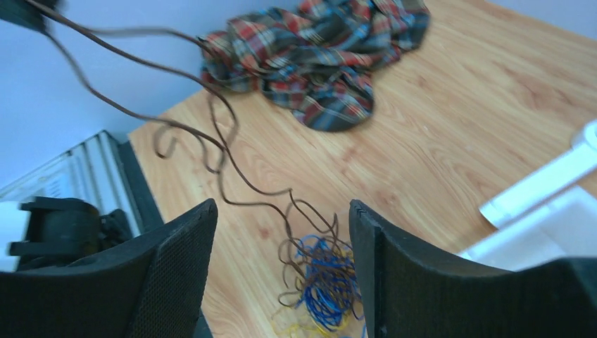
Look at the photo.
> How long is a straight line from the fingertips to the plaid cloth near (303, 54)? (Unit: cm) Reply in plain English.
39.1 centimeters.
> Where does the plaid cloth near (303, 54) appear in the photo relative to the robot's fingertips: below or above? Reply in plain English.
The plaid cloth near (303, 54) appears above the robot's fingertips in the photo.
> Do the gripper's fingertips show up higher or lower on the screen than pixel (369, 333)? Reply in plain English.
In the 2D image, the gripper's fingertips appear higher than pixel (369, 333).
